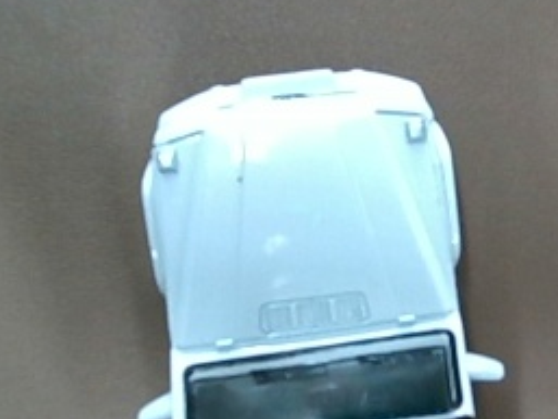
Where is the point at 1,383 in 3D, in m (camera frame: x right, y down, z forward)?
(-0.053, 0.034, 0.173)

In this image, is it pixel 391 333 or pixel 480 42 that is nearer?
pixel 391 333

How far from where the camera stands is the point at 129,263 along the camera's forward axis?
168 millimetres

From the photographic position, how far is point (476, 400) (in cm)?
16.8

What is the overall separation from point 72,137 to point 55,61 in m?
0.014

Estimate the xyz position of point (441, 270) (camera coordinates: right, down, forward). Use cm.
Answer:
(2.6, 1.0, 13.1)

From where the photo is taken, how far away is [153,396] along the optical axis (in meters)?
0.172

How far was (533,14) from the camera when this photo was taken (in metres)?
0.156

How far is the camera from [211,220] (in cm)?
13.1

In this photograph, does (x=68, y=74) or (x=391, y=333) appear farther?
(x=68, y=74)

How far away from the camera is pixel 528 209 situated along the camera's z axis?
16.2 cm

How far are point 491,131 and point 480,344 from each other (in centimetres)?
4.3

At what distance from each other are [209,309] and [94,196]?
0.152 ft

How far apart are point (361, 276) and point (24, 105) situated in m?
0.075

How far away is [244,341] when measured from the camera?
13.0 cm

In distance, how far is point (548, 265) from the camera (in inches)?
6.42

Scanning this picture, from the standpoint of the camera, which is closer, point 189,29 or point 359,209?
point 359,209

